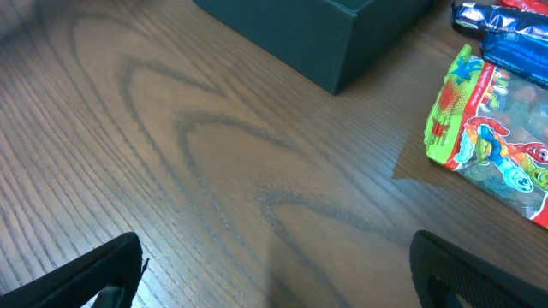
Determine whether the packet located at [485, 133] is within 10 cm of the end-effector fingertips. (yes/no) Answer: no
